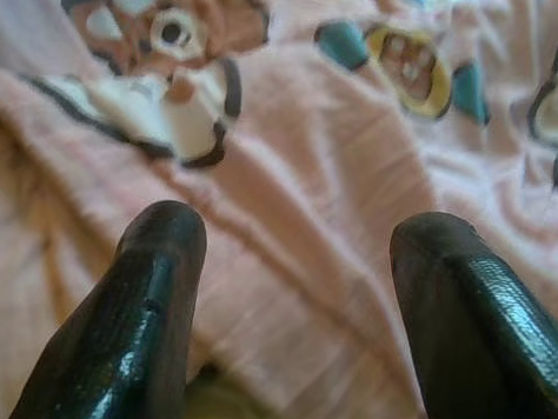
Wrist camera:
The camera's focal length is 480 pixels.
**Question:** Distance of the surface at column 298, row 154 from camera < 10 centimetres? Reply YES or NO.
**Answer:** NO

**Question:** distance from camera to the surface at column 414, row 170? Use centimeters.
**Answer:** Relative to the camera, the surface at column 414, row 170 sits at a depth of 25.8 centimetres.

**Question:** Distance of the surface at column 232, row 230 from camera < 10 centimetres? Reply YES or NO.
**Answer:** NO

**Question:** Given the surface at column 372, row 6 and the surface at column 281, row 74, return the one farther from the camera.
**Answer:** Comparing how far the surface at column 372, row 6 and the surface at column 281, row 74 are from the camera, the farther is the surface at column 372, row 6.

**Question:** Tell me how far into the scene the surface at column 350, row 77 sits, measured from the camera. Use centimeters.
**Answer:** The picture puts the surface at column 350, row 77 at a depth of 28.4 centimetres.

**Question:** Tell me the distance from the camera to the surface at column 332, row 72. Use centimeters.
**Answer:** The camera is separated from the surface at column 332, row 72 by 28.7 centimetres.

